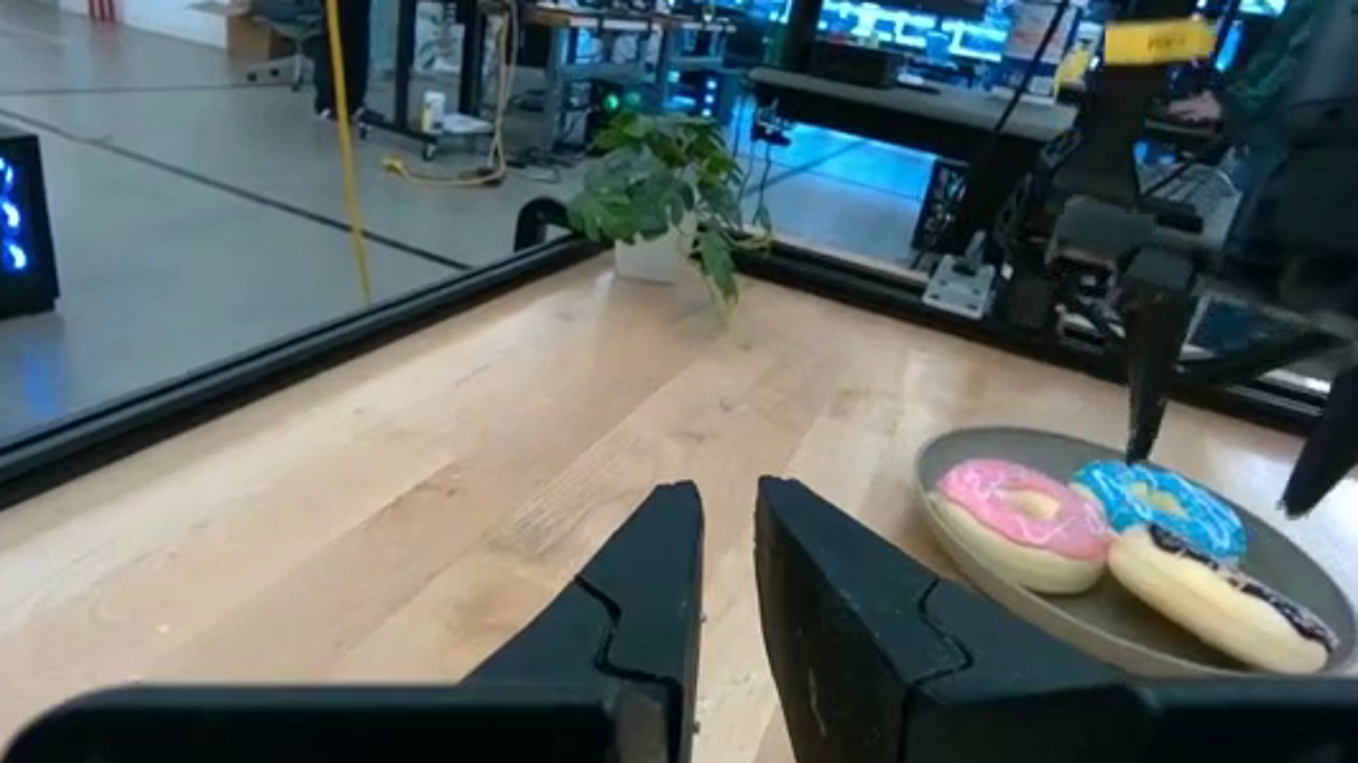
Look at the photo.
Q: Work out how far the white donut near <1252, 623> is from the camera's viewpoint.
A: ~317 millimetres
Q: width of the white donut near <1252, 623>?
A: ~31 millimetres
